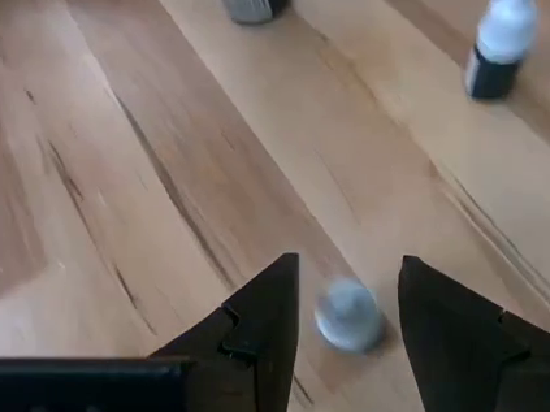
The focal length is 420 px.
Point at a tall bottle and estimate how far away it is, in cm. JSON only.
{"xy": [506, 33], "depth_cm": 14.0}
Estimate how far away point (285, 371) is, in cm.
8.3
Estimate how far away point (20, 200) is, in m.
0.19
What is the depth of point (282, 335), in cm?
7.7
